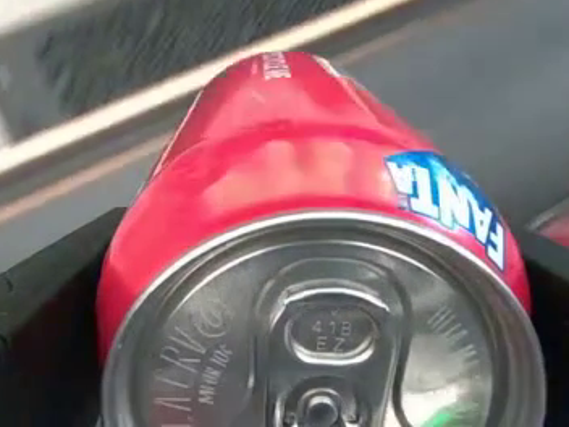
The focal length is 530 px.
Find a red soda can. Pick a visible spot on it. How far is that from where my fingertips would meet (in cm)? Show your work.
Where the fingertips would meet: at (305, 232), depth ~ 11.0 cm
Red soda can: at (314, 287), depth ~ 6.1 cm
Forward = object depth - fingertip depth = 6.1 - 11.0 = -4.9 cm
Right of the fingertips ~ -0.3 cm
Down from the fingertips ~ -0.2 cm
Total distance = sqrt(forward**2 + right**2 + down**2) = sqrt((-4.9)**2 + (-0.3)**2 + (-0.2)**2) = 4.9 cm
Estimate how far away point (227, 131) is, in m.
0.078
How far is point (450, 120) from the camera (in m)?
0.405
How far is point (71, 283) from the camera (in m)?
0.073
